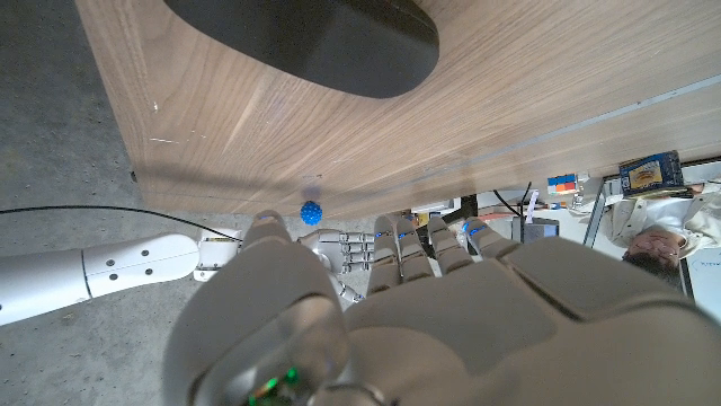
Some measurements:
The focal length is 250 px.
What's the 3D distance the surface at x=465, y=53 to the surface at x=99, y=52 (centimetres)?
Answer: approximately 27.7 cm
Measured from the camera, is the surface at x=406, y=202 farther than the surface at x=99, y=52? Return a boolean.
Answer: true
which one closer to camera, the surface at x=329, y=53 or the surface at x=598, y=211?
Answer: the surface at x=329, y=53
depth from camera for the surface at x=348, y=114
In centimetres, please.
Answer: approximately 27.7 cm
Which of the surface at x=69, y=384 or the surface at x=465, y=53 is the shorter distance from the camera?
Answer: the surface at x=465, y=53
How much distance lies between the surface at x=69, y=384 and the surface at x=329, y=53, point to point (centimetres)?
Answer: approximately 92.6 cm
